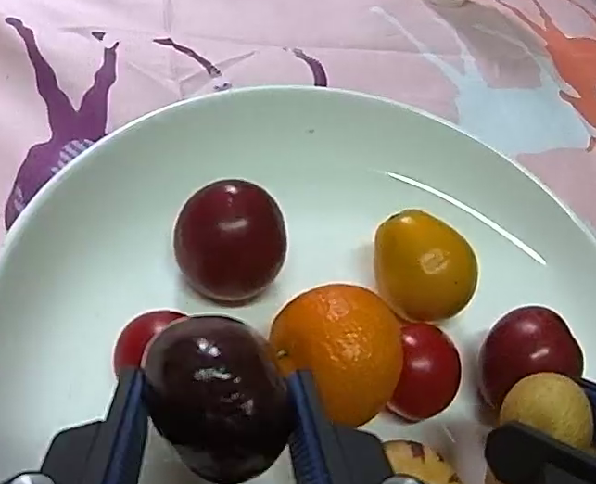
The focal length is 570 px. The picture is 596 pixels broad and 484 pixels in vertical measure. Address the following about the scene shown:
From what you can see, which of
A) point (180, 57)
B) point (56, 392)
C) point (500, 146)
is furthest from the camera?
point (500, 146)

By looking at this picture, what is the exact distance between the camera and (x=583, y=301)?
23.1 centimetres

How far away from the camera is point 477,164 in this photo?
251 millimetres

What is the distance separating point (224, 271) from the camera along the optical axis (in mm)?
186

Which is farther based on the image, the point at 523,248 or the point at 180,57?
the point at 180,57

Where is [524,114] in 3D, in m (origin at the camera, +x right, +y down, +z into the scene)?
(0.143, -0.078, 0.331)

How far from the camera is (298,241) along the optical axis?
0.227 m

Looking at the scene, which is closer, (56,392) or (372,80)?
(56,392)

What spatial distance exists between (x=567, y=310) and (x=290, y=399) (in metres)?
0.172

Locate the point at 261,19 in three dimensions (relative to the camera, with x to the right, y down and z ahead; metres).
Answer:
(-0.019, -0.136, 0.331)

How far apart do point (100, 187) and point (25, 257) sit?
0.039m

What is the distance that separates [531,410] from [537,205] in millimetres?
133

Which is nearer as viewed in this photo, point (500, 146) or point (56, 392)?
point (56, 392)

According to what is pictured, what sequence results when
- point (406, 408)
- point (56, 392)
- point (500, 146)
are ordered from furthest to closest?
point (500, 146), point (406, 408), point (56, 392)

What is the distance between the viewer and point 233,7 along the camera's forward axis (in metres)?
0.333

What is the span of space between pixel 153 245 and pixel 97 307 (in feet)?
0.107

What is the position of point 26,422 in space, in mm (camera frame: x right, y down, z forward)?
(-78, 54, 148)

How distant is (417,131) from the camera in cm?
25.1

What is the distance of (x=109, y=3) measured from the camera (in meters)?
0.311

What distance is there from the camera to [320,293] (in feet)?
0.555

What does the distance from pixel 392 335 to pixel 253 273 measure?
51 millimetres

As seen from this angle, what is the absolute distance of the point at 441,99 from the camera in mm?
321

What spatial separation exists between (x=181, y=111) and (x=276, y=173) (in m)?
0.047
